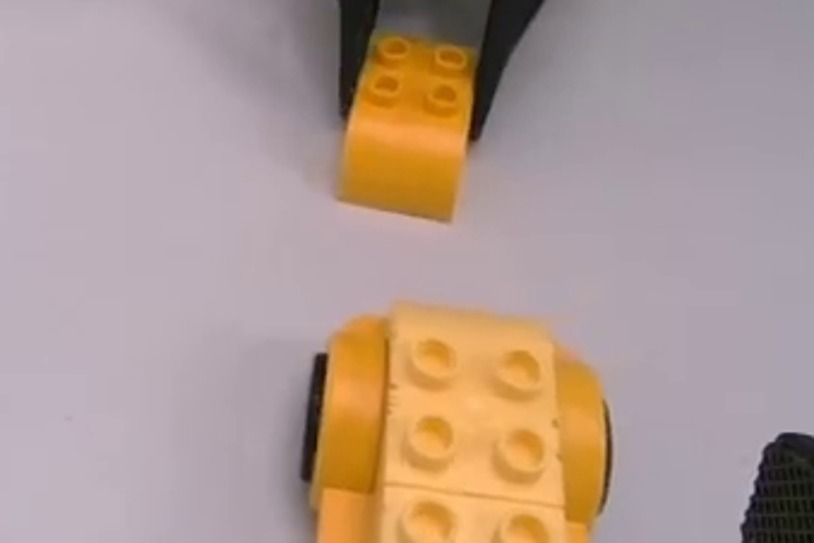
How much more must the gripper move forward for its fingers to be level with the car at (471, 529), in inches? Around 1.7 inches.
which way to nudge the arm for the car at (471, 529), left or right Right.
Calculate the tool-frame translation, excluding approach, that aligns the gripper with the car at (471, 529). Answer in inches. 1.1 inches to the right, then 2.1 inches down.
